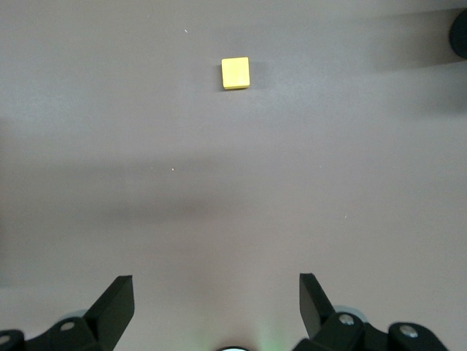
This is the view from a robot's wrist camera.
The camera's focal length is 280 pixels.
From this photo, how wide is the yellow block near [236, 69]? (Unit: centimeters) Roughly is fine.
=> 5
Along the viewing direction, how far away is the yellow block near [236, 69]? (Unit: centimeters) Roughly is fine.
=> 52
